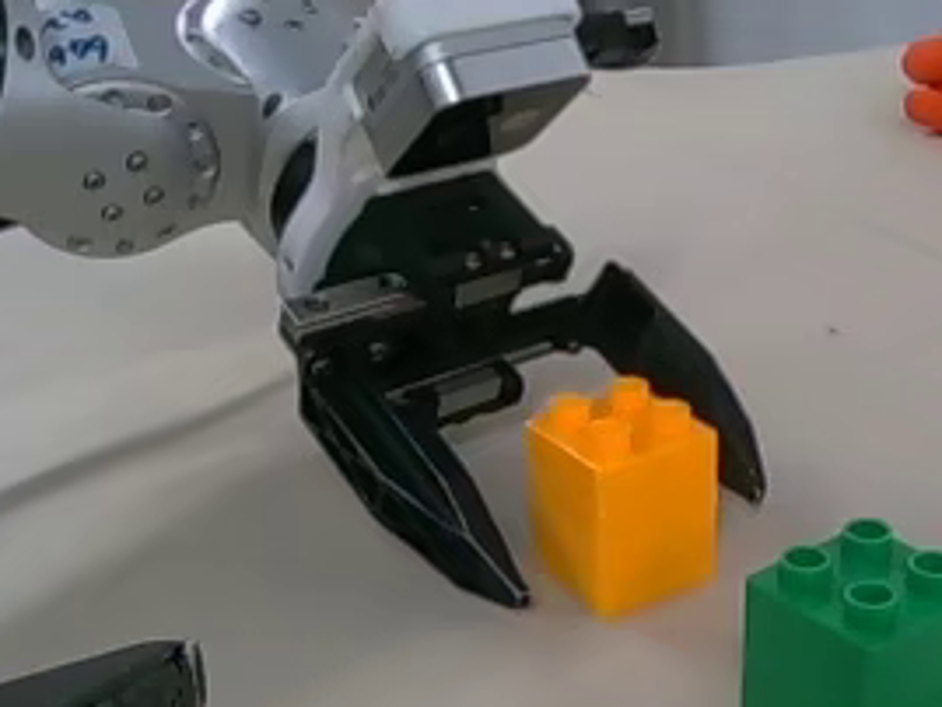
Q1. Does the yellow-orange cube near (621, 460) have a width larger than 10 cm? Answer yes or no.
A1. no

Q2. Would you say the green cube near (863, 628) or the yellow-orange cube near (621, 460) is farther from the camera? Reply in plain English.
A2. Of the two, the green cube near (863, 628) and the yellow-orange cube near (621, 460), the farther is the yellow-orange cube.

